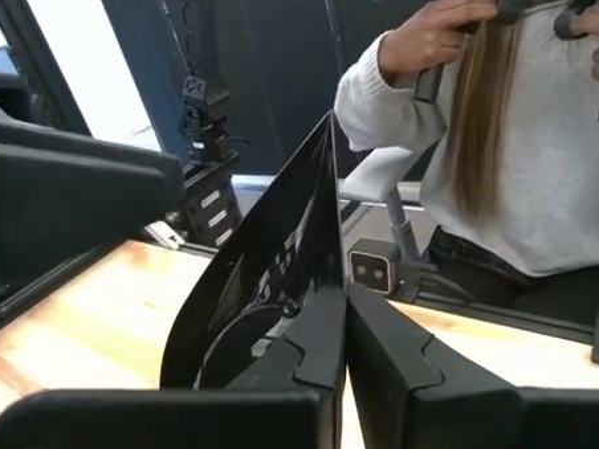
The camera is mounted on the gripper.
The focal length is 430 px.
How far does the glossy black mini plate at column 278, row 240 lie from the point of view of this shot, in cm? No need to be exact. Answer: Looks like 11 cm.
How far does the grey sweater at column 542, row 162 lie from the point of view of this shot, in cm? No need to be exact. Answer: Looks like 64 cm.
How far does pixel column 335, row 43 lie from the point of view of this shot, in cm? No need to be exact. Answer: Looks like 209 cm.
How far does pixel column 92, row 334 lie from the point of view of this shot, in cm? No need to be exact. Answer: Looks like 50 cm.
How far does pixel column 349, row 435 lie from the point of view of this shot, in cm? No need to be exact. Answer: Looks like 32 cm.
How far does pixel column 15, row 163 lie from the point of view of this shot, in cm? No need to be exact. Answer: Looks like 9 cm.
